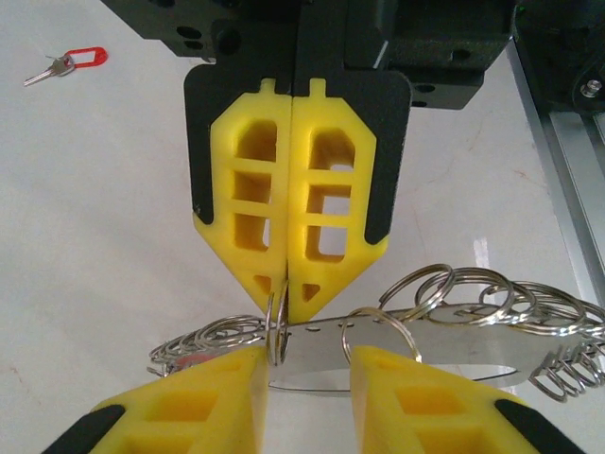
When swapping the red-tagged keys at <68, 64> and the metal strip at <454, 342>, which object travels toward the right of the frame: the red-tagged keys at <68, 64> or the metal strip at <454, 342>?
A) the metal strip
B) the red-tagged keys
B
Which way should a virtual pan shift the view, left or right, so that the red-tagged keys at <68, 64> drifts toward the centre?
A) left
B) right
A
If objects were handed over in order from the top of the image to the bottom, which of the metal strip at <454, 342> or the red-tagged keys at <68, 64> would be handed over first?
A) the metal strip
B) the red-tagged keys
B
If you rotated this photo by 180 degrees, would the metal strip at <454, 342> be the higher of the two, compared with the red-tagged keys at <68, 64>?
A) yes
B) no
A
